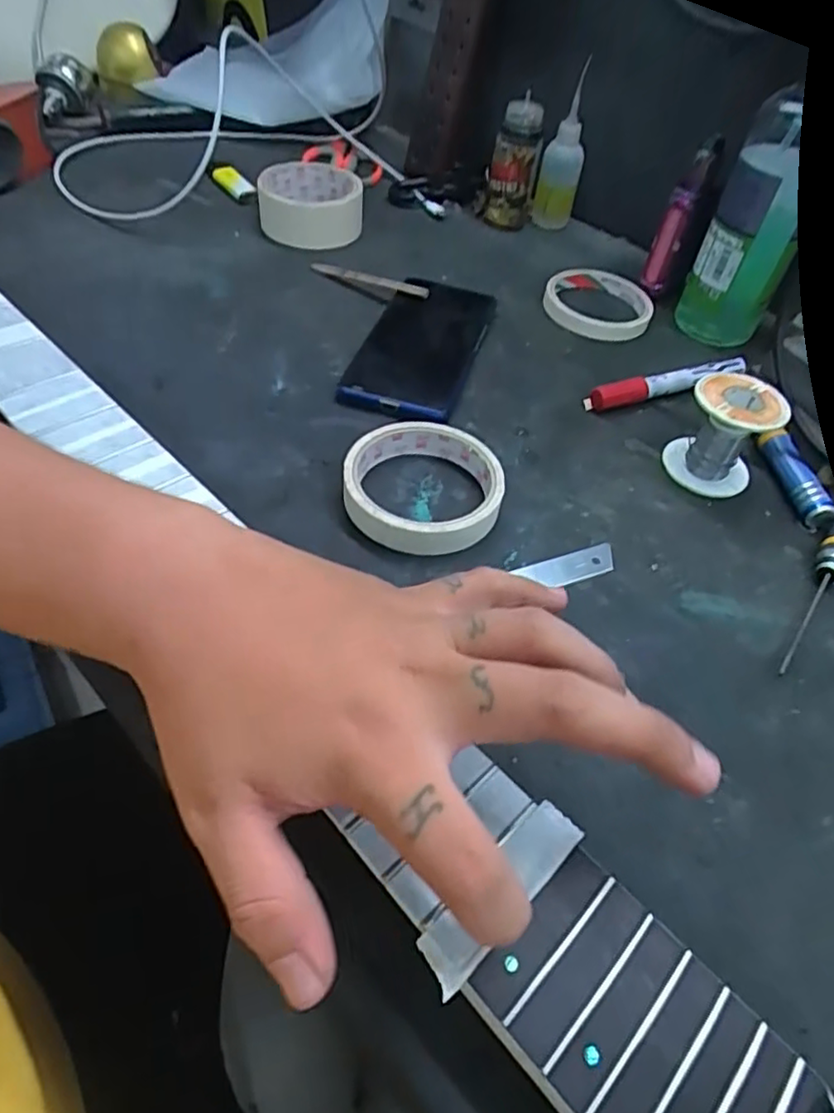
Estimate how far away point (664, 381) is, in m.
0.461
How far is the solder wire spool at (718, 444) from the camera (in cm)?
40.5
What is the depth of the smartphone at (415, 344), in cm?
47.7
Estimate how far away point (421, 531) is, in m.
0.366
